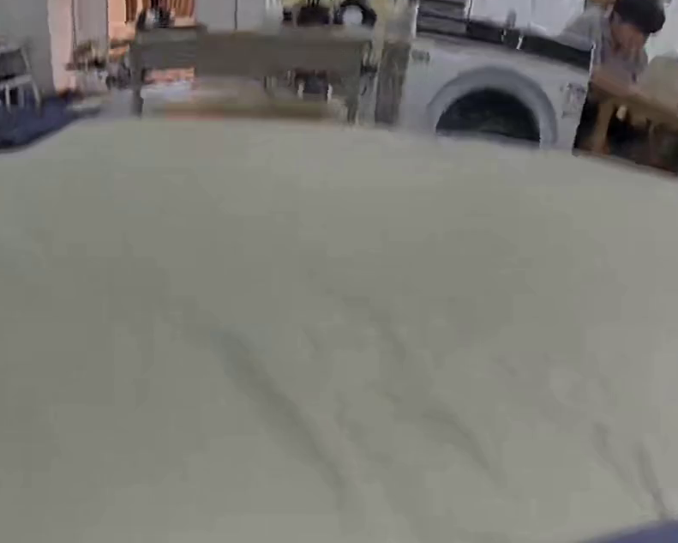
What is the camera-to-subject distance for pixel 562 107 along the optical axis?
1.44m

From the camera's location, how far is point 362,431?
247 mm

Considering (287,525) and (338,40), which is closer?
(287,525)

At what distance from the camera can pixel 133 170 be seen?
24.03 inches

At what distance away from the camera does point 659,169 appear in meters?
2.15

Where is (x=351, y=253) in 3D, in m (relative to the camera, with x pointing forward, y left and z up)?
(0.431, -0.011, 0.016)

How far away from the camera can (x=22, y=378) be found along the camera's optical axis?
0.25 meters

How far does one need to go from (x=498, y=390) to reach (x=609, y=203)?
58.9cm

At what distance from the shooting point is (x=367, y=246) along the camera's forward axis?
445 millimetres

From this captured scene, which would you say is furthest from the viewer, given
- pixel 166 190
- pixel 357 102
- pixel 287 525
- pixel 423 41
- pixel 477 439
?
pixel 357 102

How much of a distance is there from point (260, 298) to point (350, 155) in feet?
1.46

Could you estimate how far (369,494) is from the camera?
0.690ft

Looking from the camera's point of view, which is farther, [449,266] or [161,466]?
[449,266]

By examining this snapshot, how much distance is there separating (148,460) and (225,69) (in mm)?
1500

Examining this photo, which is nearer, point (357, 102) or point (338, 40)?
point (338, 40)

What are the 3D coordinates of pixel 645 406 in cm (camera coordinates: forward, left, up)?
(28.7, -21.4, -8.3)

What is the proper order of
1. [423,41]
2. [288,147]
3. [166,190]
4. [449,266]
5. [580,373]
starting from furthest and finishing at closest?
1. [423,41]
2. [288,147]
3. [166,190]
4. [449,266]
5. [580,373]

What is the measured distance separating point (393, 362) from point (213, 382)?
0.11 metres

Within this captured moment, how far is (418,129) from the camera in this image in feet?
4.84

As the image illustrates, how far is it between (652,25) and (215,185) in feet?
7.41

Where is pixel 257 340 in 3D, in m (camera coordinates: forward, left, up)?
(0.305, 0.052, -0.043)

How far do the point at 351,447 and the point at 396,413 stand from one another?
37 millimetres

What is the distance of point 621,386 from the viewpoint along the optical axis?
0.996 feet
